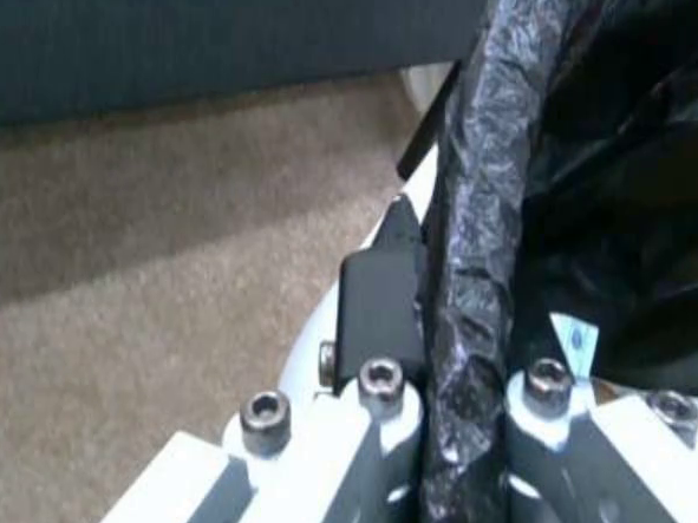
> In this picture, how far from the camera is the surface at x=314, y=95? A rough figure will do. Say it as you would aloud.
Seventy-eight centimetres
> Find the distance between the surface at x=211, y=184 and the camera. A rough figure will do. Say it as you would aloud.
Sixty-four centimetres
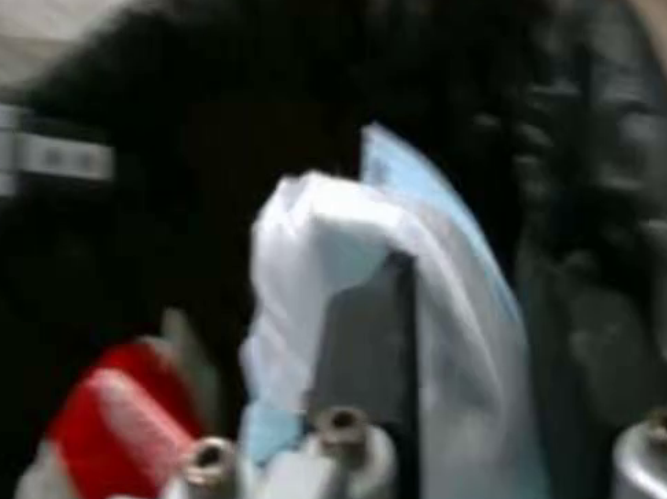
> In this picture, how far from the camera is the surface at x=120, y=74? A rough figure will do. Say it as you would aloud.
Twenty-five centimetres
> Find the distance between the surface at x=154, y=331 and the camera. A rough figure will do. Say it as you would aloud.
Twenty-seven centimetres
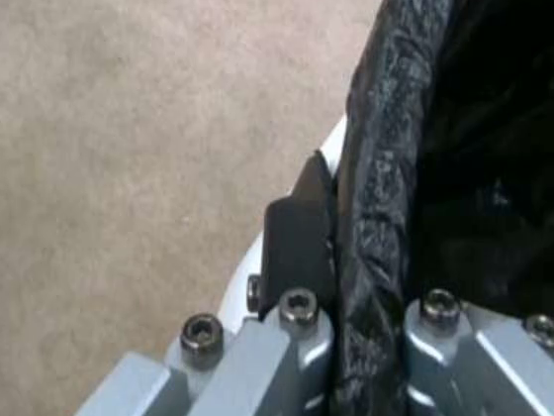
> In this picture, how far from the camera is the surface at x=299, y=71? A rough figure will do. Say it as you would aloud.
Ninety-two centimetres
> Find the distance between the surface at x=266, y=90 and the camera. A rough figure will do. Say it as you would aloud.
Eighty-seven centimetres
